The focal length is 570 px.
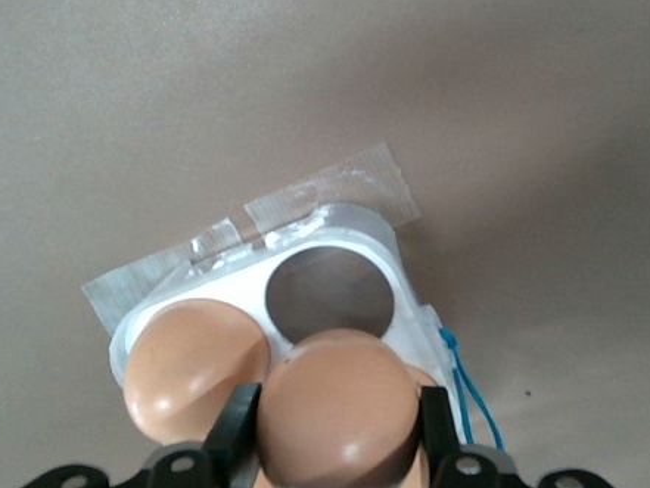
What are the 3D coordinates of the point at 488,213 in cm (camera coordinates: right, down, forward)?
(6.0, -1.1, 20.4)

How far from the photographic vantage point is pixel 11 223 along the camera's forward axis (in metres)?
0.230

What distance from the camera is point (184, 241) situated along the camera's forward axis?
0.225 m

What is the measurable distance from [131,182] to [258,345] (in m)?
0.080

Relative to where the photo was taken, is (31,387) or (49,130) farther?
(31,387)

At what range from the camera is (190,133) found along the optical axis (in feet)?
0.685

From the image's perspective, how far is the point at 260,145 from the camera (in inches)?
8.16

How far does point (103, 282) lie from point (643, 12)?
0.220m

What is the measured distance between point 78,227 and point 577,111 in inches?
7.45

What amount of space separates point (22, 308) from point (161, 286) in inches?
2.72

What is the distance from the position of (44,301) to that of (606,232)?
0.725ft

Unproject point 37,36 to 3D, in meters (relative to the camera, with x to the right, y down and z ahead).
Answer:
(-0.099, -0.072, 0.202)

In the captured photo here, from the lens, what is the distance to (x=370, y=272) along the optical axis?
0.646ft

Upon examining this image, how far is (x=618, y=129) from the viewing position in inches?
7.36

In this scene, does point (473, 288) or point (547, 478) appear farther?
point (473, 288)

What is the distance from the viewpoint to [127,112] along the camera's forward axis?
0.209 meters

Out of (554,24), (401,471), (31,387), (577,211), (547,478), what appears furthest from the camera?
(31,387)

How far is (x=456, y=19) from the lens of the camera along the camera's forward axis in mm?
181

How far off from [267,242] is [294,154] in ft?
0.116

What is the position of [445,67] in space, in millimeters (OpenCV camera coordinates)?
(41, -60, 187)

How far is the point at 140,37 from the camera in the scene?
0.198 m

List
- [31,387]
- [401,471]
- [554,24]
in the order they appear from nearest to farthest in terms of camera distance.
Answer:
[401,471] < [554,24] < [31,387]

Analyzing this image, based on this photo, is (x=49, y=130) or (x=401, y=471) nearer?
(x=401, y=471)
